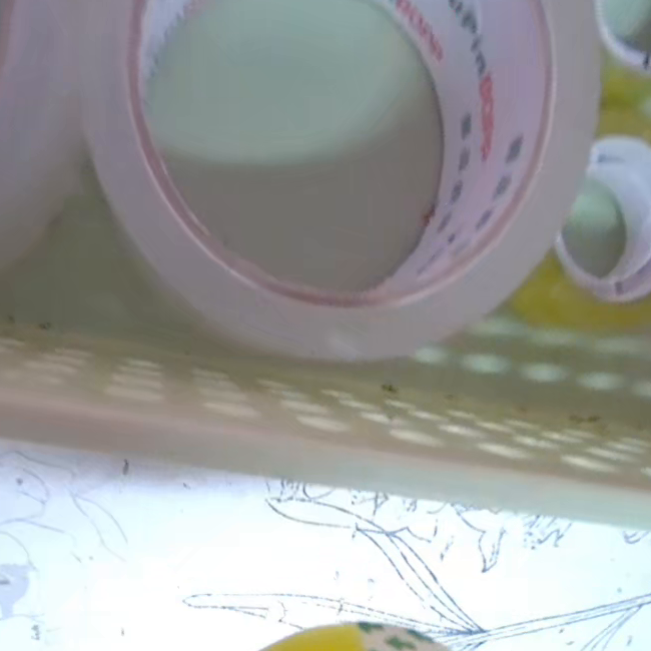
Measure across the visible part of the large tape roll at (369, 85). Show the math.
Physical size ≈ 9.4 cm
Endpoints: (83, 85), (597, 85)
Size in pixels = 597 - 83 = 514 px
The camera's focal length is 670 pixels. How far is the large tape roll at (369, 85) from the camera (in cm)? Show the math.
Depth = focal length × physical size / size in pixels = 670 × 9.4 / 514 = 12.3 cm
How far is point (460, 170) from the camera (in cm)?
15.7
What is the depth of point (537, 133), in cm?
12.7
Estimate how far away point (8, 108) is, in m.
0.12
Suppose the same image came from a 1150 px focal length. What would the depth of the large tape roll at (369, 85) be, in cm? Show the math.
Depth = focal length × physical size / size in pixels = 1150 × 9.4 / 514 = 21.0 cm
